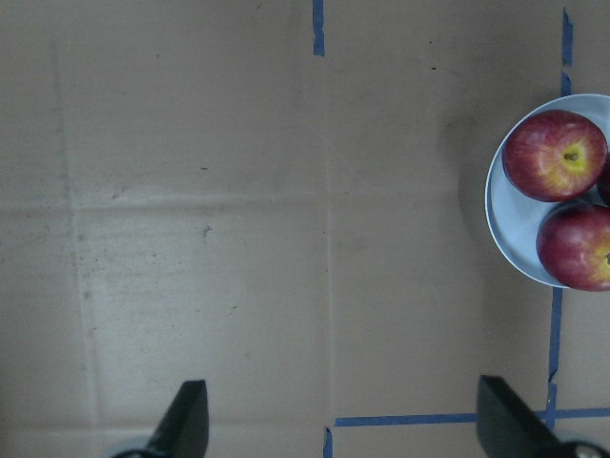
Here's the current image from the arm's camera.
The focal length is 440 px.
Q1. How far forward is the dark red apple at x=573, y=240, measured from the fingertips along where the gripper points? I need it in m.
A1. 0.228

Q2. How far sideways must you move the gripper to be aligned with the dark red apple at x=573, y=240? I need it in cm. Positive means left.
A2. -21.7

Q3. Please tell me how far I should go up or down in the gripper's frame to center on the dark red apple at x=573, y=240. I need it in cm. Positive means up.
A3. 2.6

